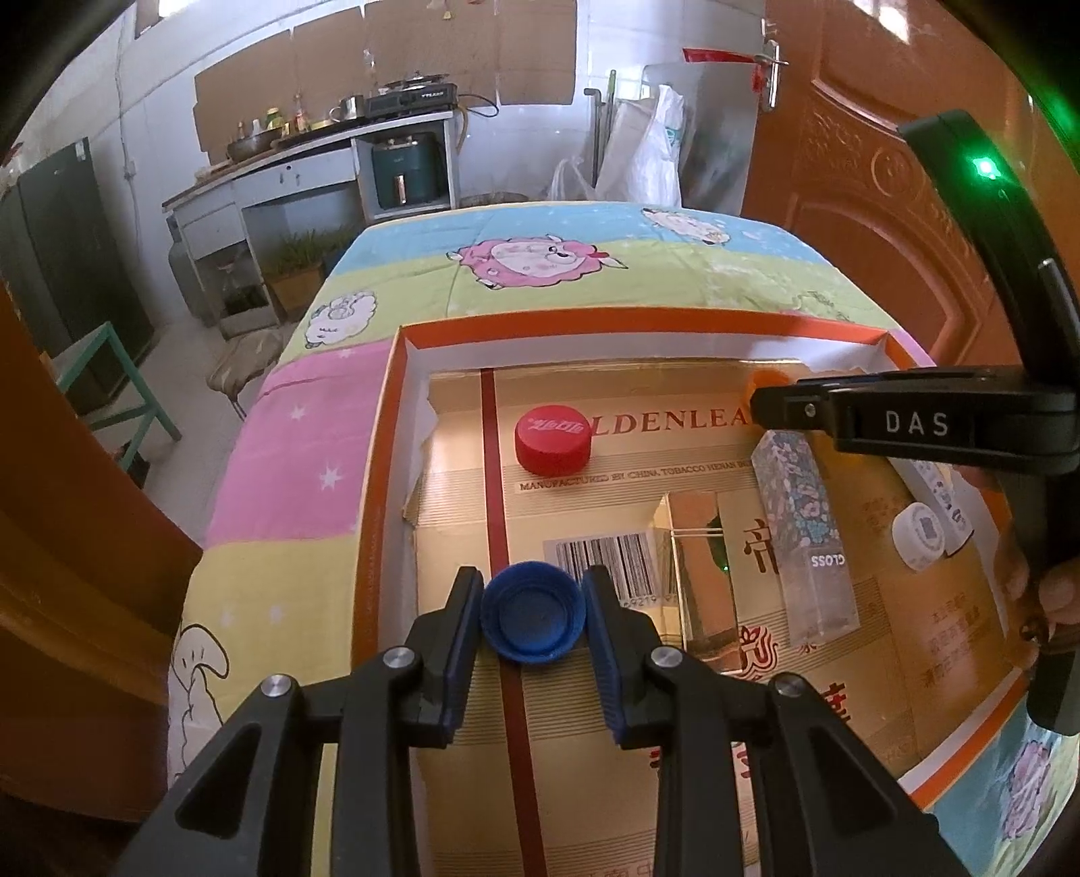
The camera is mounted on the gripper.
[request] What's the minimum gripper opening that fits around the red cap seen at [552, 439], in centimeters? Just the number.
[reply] 2.9
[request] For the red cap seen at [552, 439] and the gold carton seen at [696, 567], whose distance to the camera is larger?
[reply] red cap
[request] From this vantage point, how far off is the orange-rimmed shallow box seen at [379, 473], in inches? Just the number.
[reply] 5.1
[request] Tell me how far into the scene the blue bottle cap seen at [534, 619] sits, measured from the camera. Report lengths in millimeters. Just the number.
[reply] 110
